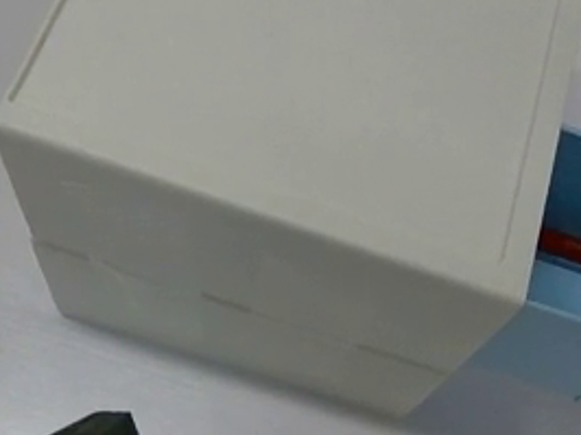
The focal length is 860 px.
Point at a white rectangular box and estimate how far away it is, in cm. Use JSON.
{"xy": [276, 127], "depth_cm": 26.6}
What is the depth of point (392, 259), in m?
0.262
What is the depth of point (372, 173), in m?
0.268
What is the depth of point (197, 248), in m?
0.292
